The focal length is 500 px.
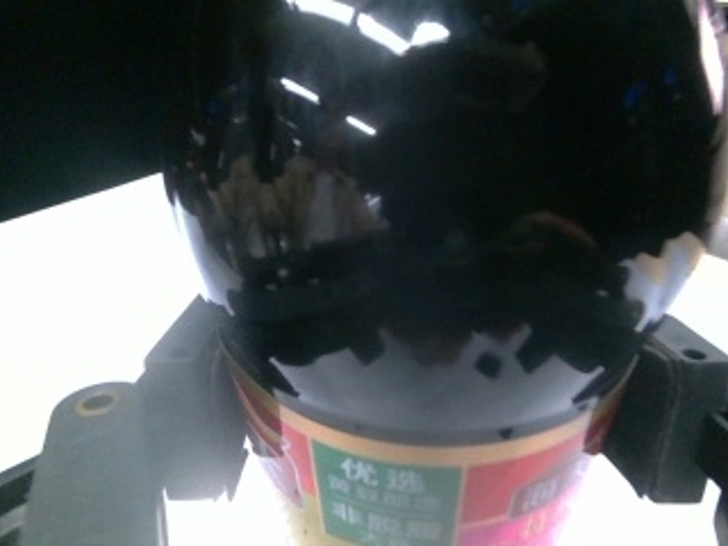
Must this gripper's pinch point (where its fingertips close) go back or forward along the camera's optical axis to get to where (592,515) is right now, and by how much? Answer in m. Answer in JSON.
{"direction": "forward", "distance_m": 0.063}

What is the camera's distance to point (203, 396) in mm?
72

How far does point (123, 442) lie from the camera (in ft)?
0.184

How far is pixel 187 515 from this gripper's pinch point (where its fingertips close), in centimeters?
13.3

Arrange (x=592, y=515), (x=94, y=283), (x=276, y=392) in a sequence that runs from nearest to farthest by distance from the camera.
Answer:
(x=276, y=392) < (x=592, y=515) < (x=94, y=283)

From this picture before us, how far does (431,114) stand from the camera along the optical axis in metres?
0.041

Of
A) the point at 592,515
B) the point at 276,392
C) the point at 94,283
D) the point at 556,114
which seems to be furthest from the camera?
the point at 94,283

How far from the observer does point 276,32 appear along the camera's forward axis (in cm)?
4.3

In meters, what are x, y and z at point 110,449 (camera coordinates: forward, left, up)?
(0.055, 0.028, -0.020)

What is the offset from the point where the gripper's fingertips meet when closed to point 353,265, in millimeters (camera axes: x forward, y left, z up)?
(-65, 11, 7)

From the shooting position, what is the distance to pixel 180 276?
12.44 inches

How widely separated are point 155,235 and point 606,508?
324mm

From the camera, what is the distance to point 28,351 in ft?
0.858

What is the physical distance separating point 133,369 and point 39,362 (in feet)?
0.172

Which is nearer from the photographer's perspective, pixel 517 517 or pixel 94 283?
pixel 517 517

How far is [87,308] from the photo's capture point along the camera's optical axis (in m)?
0.292

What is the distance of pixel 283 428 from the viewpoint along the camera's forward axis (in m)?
0.066

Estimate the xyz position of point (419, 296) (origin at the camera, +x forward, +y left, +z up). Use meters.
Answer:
(0.048, -0.005, -0.002)

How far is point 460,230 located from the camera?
0.045m

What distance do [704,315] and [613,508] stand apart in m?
0.175

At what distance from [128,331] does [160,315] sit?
1.9cm

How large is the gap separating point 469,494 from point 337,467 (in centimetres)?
1.7

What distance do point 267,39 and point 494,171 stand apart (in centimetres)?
2.3

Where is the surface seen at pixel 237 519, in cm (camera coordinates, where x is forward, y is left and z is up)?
(18.1, 4.6, -9.0)

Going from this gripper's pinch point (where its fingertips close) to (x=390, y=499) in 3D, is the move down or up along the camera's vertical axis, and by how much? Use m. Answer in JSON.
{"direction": "down", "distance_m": 0.023}

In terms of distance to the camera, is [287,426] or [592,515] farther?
[592,515]
